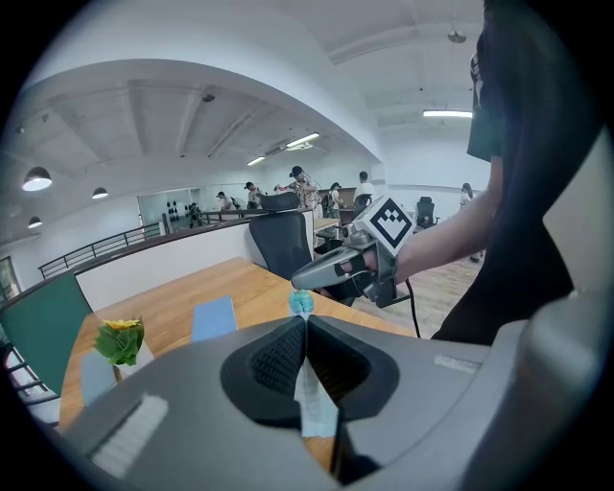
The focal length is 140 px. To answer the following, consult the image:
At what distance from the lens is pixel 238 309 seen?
45.6 cm

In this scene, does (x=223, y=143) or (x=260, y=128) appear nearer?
(x=260, y=128)

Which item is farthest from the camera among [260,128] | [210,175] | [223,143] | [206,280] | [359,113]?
[210,175]

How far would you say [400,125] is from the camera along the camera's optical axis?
9.201 ft

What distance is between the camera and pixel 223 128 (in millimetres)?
3026

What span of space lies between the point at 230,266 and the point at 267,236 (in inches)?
12.03

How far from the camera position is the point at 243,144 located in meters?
4.222

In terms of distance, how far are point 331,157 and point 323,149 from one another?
389 millimetres

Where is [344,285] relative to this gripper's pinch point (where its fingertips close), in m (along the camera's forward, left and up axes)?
(0.125, -0.056, -0.016)

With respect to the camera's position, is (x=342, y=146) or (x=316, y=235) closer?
(x=316, y=235)

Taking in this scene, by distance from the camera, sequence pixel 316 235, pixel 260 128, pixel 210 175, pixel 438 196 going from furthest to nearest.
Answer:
pixel 210 175, pixel 260 128, pixel 438 196, pixel 316 235

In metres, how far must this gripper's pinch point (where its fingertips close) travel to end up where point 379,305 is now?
0.140

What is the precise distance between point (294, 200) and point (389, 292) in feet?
3.294

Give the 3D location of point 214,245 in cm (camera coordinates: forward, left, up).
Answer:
(77.6, 54.9, -0.6)

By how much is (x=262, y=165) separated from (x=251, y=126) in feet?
7.453

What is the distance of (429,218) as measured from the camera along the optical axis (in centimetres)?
317.7

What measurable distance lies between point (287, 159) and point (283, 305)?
5761 mm

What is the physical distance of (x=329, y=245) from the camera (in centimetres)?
171.3

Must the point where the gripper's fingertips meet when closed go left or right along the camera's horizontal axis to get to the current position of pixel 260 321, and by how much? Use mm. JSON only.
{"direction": "left", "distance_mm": 152}

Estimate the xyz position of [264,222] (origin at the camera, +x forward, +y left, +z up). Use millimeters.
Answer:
(947, 287, 149)

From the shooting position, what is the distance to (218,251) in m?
0.802

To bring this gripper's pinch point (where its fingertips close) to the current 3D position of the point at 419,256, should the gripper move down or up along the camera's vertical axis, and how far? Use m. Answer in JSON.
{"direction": "up", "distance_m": 0.034}

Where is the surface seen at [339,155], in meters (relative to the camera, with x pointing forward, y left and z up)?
(4.130, -1.024, 2.810)

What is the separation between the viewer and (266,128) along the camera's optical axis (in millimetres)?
3452

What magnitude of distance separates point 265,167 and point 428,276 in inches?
250.31

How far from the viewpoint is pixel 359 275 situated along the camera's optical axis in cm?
22.6
